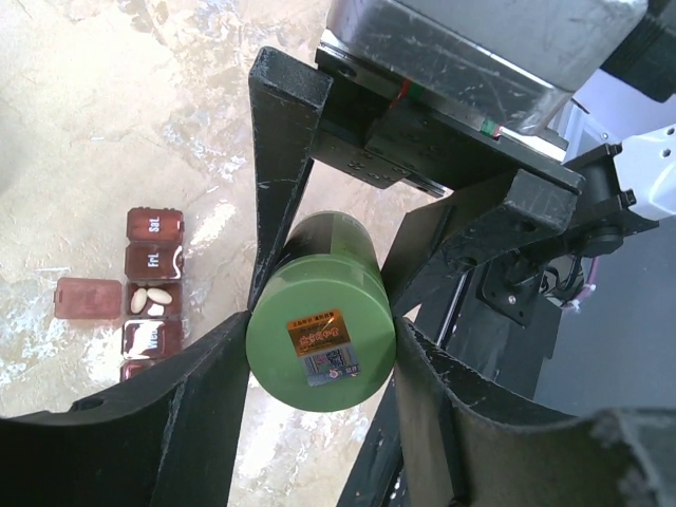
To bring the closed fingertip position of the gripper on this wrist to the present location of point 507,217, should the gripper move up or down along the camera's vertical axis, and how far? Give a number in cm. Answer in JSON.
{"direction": "up", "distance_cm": 3.6}

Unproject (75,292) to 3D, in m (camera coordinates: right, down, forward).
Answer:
(-0.180, 0.024, 0.272)

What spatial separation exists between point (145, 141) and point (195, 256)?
11.1 centimetres

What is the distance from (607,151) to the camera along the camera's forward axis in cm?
35.1

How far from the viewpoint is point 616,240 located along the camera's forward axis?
1.189ft

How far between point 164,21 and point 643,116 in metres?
0.65

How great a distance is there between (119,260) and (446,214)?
268mm

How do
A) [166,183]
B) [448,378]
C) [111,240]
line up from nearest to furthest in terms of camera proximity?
[448,378]
[111,240]
[166,183]

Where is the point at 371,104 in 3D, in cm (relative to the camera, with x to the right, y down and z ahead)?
(0.9, -5.1, 13.7)

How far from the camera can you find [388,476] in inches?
13.78

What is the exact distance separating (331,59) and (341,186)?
0.997 feet

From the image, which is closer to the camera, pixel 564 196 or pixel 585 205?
pixel 564 196

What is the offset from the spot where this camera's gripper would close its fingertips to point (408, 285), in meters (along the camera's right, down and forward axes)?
(0.033, -0.013, 0.016)

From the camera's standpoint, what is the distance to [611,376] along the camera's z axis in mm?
478

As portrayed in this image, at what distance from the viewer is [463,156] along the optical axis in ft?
0.42

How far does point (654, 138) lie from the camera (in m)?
0.33

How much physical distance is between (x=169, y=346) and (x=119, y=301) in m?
0.05

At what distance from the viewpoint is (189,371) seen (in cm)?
9.1

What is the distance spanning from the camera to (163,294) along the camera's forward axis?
1.024ft

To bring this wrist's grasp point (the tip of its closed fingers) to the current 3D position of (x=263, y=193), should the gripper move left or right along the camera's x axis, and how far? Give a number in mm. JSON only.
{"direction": "left", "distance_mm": 21}

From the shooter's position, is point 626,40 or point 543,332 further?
point 543,332

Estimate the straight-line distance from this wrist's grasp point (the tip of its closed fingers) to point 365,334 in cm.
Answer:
2.2

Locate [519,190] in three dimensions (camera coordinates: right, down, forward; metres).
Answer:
(0.049, -0.019, 0.115)

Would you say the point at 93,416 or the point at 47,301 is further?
the point at 47,301

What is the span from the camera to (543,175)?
11.6 cm

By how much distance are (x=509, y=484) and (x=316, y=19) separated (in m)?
0.52

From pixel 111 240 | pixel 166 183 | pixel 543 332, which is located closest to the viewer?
pixel 111 240
